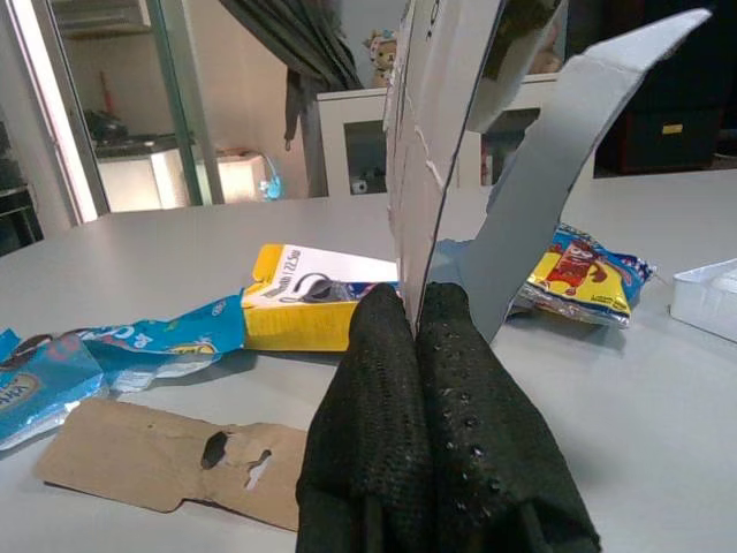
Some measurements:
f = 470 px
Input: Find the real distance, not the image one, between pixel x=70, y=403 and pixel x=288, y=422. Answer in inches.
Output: 5.2in.
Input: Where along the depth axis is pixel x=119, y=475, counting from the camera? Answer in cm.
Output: 22.2cm.
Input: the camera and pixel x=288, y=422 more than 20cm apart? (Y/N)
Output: Y.
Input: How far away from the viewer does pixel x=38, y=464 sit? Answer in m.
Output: 0.233m.
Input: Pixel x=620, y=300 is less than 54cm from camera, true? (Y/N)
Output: Y.
